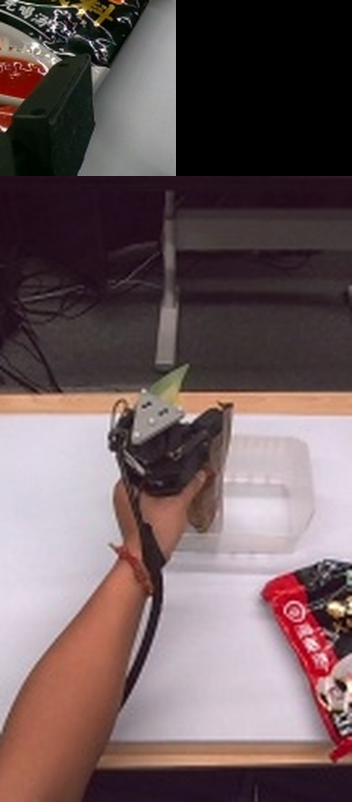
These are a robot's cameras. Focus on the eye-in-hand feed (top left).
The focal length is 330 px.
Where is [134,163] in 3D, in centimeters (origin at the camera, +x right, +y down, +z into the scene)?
(1.9, 3.1, 13.8)

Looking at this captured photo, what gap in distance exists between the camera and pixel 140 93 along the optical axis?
0.517ft

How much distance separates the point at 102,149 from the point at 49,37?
5.1cm

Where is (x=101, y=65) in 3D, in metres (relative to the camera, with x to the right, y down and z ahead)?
(0.006, -0.009, 0.136)

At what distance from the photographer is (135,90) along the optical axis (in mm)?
158

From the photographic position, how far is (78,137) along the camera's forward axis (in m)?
0.087

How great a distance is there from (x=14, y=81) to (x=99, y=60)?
1.33 inches

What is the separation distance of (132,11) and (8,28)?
55 millimetres

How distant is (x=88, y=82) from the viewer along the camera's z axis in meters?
0.095

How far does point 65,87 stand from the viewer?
0.268ft

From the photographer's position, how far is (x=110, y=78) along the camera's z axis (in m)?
0.163

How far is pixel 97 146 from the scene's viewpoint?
0.143 m

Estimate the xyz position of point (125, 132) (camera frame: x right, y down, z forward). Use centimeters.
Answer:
(1.7, 1.9, 14.6)

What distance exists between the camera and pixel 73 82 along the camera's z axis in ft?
0.277

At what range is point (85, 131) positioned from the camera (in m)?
0.094
